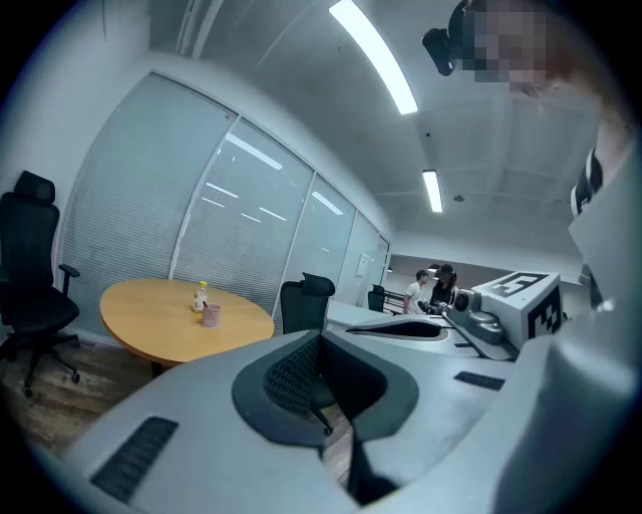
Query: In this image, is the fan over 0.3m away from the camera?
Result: This image doesn't seem to have a fan in it.
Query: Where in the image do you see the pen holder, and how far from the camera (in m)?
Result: (211, 315), 0.59m
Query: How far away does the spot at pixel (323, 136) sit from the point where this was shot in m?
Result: In camera coordinates, the spot at pixel (323, 136) has a depth of 1.83m.
